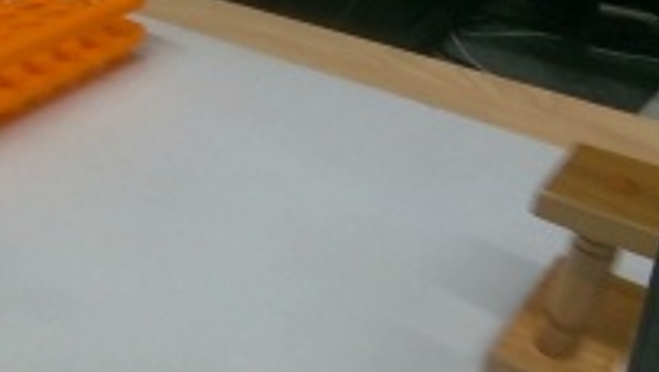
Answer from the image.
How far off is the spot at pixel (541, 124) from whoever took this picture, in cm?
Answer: 45.7 centimetres
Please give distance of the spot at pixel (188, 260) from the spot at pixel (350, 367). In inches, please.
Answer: 3.5 inches
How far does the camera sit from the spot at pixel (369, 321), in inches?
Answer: 11.2 inches
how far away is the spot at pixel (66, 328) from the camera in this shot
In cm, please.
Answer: 27.1 centimetres
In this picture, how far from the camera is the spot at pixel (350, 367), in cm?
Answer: 26.5 centimetres
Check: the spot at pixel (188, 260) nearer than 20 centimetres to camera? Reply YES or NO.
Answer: NO
